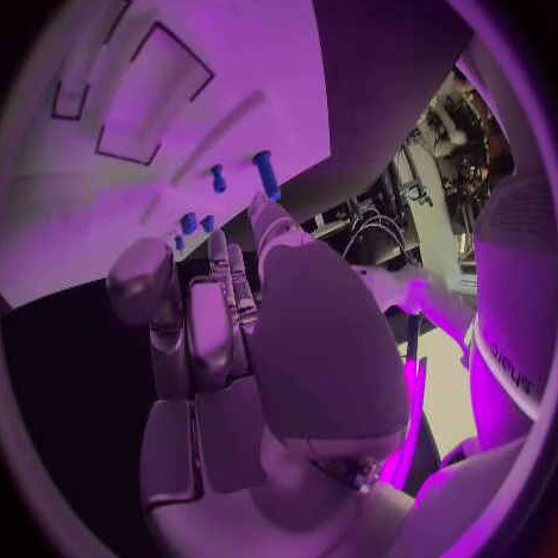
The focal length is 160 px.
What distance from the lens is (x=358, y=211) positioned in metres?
1.168

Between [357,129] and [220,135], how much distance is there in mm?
195

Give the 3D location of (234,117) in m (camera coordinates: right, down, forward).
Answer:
(-0.035, -0.104, 0.099)

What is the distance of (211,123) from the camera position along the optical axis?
0.095m

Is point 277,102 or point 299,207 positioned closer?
point 277,102

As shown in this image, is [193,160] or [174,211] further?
[174,211]

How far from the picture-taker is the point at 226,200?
217mm

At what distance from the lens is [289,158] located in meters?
0.194

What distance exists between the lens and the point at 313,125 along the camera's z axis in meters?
0.148

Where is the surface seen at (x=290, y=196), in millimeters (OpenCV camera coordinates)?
(27, -148, 340)

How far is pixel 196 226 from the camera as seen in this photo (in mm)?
197

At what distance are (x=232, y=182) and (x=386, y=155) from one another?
14.06 inches

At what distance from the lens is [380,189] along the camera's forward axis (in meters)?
0.508

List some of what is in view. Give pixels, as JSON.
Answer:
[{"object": "board", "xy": [175, 91]}]

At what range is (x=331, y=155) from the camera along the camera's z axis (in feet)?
0.751

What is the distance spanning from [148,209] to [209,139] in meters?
0.099

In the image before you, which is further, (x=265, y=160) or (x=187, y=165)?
(x=265, y=160)

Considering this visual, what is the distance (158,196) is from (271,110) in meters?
0.132
